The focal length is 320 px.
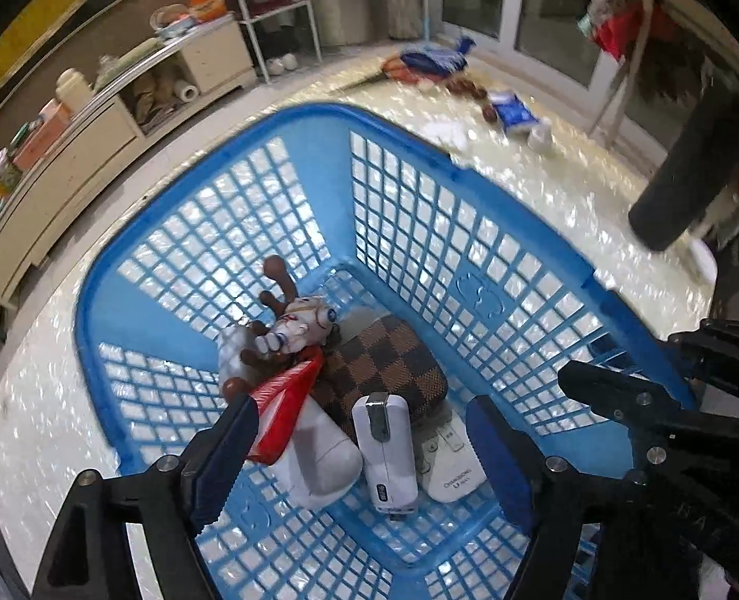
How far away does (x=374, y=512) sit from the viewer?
16.7 centimetres

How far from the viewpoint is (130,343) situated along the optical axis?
0.550ft

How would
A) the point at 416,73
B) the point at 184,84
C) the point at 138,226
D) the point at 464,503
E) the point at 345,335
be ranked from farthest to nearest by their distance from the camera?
the point at 184,84 > the point at 416,73 > the point at 345,335 > the point at 464,503 > the point at 138,226

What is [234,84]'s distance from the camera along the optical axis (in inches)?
47.09

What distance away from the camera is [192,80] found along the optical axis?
1.052 meters

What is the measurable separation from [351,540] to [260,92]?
5.359 feet

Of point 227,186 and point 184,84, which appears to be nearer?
point 227,186

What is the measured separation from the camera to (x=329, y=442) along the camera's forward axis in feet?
0.530

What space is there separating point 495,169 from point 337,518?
1.080ft

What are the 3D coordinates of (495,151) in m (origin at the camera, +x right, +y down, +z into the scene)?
(0.133, -0.160, 0.294)

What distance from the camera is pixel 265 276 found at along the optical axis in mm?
224

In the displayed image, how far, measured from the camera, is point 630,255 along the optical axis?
9.27 inches

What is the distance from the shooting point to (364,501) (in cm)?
17.1

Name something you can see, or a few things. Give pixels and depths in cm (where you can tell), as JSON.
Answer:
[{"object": "blue plastic lattice basket", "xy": [405, 189]}, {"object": "wifi dongle", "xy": [386, 458], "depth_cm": 15.8}]

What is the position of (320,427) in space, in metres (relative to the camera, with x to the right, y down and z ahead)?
(-0.027, 0.071, 0.165)

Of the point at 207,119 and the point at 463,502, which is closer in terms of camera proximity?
the point at 463,502

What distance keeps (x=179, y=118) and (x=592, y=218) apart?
162.7 centimetres

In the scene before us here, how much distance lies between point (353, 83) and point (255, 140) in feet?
1.009
